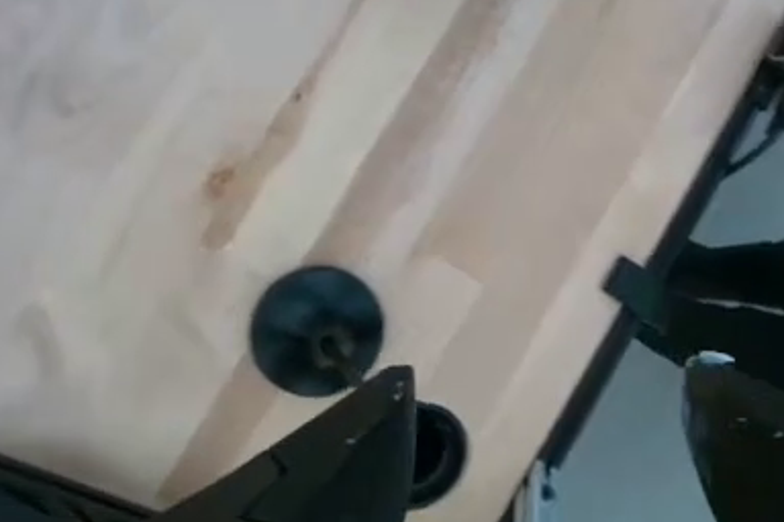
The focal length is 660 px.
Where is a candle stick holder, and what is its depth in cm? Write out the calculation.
Position in the image: (317, 327)
Endpoints: (250, 331), (382, 331)
Size in pixels = 382 - 250 = 132 px
Real size ≈ 6.7 cm
Distance from the camera = focal length * real size / size in pixels = 660 * 6.7 / 132 = 33.5 cm
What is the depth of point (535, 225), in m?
0.392
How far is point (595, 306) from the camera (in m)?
0.417
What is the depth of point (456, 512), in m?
0.397
